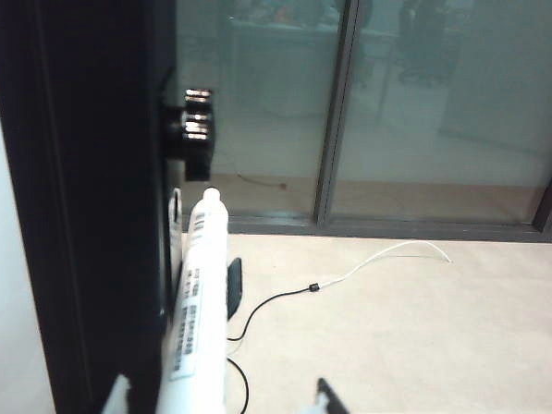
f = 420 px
The Euclidean distance from the gripper fingertips to the marker at (197, 314) is 20 mm.
